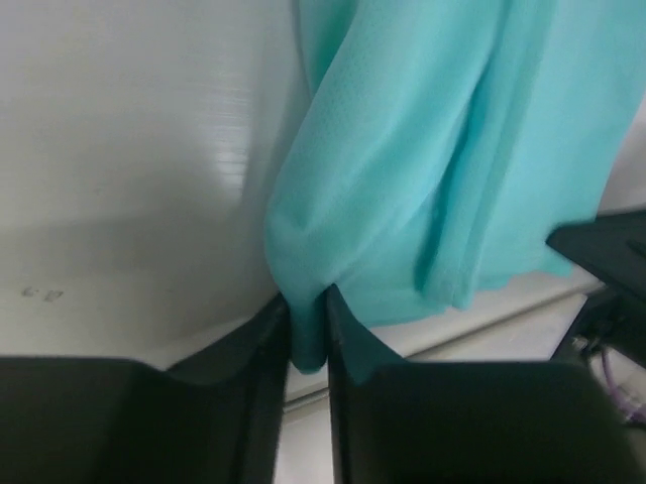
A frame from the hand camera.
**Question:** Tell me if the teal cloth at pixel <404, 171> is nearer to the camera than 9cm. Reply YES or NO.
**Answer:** NO

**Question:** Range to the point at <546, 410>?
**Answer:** roughly 3.1cm

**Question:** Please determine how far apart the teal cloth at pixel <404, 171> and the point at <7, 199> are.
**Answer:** roughly 11.0cm

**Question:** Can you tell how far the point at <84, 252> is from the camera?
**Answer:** roughly 10.3cm

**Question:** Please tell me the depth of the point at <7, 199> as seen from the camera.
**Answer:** roughly 8.9cm

